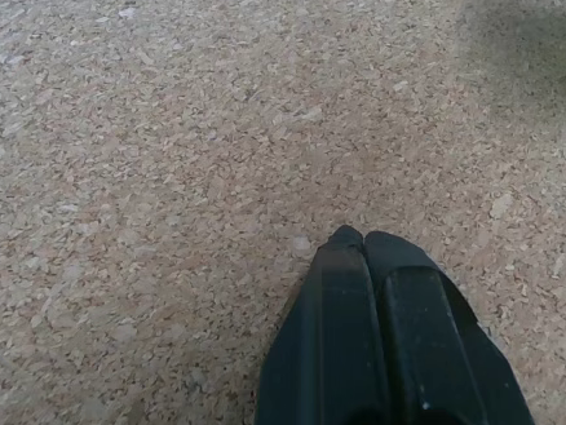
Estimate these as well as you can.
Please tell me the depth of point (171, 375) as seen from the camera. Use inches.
3.6 inches from the camera.

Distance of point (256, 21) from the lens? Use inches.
It's about 5.6 inches away.

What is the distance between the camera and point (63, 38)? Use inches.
5.3 inches or so.

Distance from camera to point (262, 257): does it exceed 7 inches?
no

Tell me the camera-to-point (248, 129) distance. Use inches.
4.8 inches, roughly.

